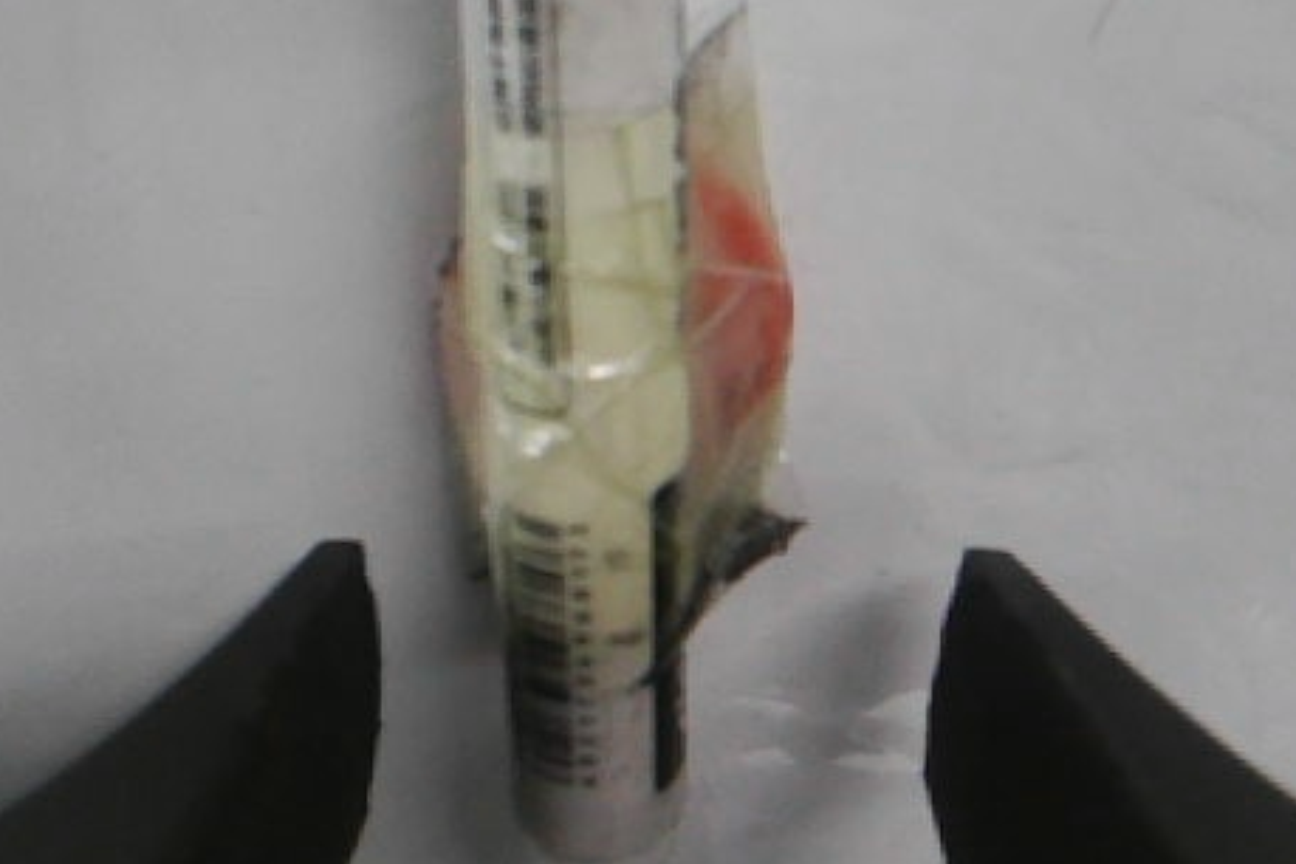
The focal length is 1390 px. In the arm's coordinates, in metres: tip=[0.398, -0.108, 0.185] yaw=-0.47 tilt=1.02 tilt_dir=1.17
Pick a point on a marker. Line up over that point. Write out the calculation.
Marker: pixel (574, 193)
Where the gripper would land: (654, 644)
Error right in the image ≈ -0.002 m
Error up in the image ≈ 0.013 m
Image right, in the arm's axes = (cos(yaw), sin(yaw)) = (cos(-0.47), sin(-0.47)) = (0.892, -0.453)
Image up, in the arm's axes = (-sin(yaw), cos(yaw)) = (0.453, 0.892)
Move = error right · image right + error up · image up = -0.002 · (0.892, -0.453) + 0.013 · (0.453, 0.892) = (0.004, 0.013) m
New position = tip + move = (0.398, -0.108) + (0.004, 0.013) = (0.402, -0.095) m
Distance to move = √(0.004² + 0.013²) = 0.014 m
Lined up to begin with (within 0.02 m)? 0.014 < 0.02, so yes
